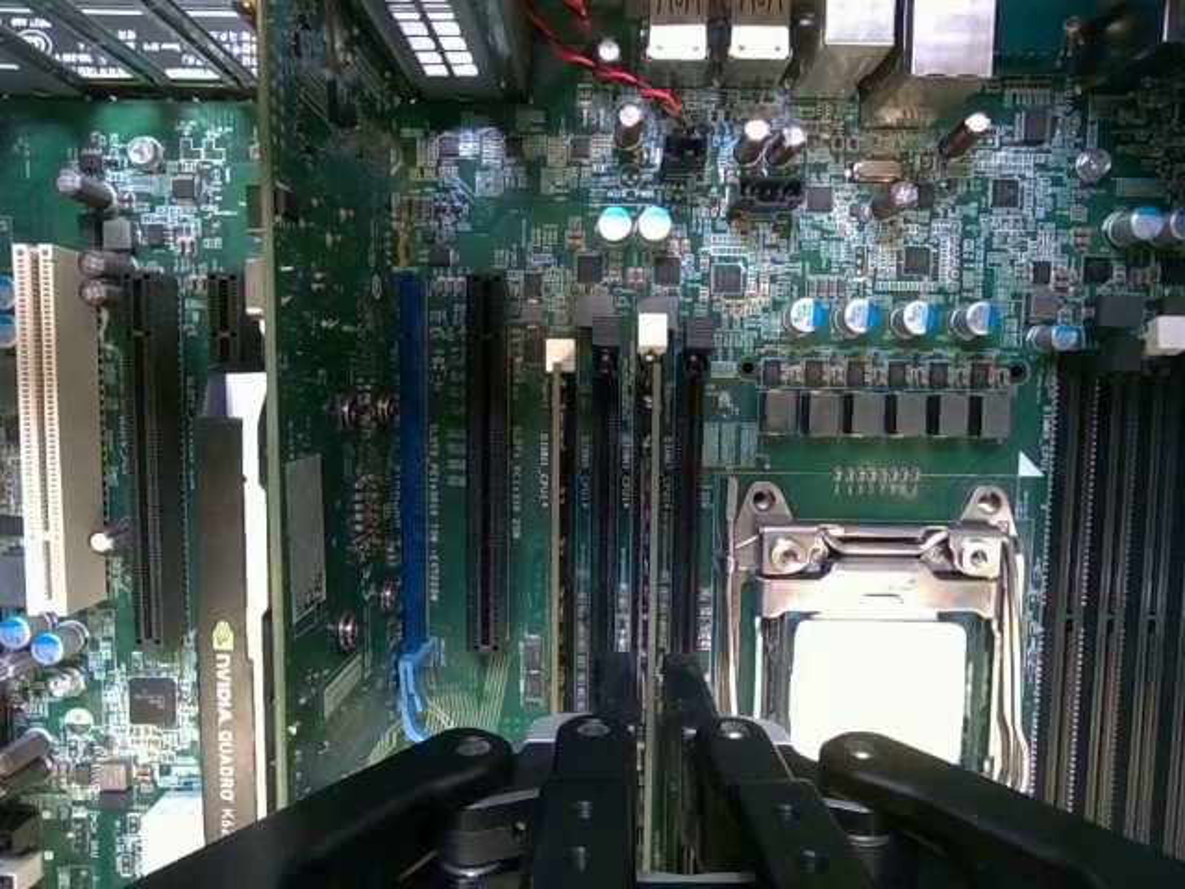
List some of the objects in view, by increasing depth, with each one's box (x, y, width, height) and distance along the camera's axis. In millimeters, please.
- red cable: [524, 0, 157, 120], 151 mm
- green motherboard: [0, 0, 1185, 889], 155 mm

